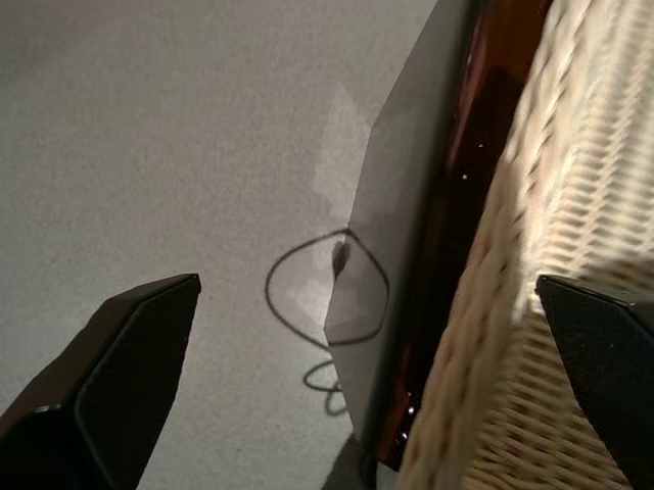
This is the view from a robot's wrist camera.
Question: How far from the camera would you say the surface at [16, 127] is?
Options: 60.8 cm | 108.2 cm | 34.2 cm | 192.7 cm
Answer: 60.8 cm

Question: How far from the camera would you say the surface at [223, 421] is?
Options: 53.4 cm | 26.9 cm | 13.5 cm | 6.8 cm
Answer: 53.4 cm

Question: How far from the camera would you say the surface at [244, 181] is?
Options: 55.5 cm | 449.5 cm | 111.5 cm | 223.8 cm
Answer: 55.5 cm

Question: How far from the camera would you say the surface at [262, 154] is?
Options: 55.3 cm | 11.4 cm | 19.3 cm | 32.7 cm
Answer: 55.3 cm

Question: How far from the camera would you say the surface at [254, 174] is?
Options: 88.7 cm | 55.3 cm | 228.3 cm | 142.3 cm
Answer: 55.3 cm

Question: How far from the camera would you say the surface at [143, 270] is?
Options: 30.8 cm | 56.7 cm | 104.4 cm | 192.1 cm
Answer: 56.7 cm

